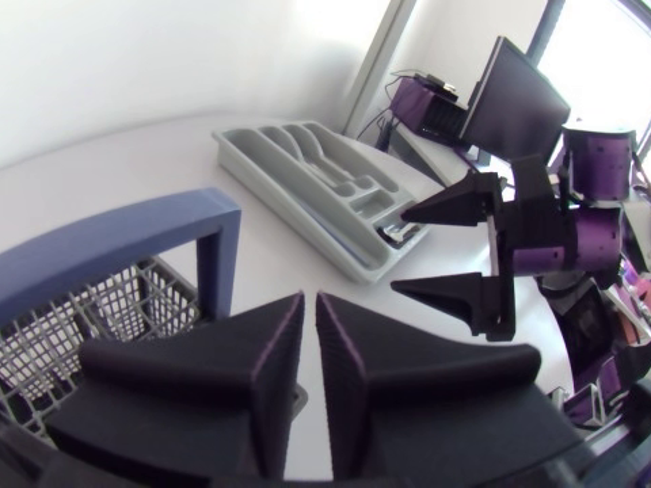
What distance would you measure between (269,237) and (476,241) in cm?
49.5

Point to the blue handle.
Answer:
(92, 251)

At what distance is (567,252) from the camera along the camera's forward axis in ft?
0.60

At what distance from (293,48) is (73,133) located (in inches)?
24.94

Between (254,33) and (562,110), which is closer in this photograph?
(254,33)

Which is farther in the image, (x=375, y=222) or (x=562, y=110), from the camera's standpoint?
(x=562, y=110)

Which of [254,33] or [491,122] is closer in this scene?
[254,33]

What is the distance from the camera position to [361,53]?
1.07m

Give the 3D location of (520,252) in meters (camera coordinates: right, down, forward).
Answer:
(0.148, 0.009, 0.201)

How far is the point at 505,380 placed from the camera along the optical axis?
0.133ft

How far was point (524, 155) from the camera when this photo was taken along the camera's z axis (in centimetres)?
118.4

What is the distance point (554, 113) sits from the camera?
106.7cm

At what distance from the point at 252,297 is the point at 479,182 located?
0.866 ft

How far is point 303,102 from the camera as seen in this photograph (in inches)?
38.74

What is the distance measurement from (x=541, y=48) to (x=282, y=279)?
2.31 metres

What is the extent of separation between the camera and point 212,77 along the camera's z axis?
60.2 cm

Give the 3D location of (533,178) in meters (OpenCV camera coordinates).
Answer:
(0.139, -0.040, 0.167)

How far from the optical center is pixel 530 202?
0.16 metres
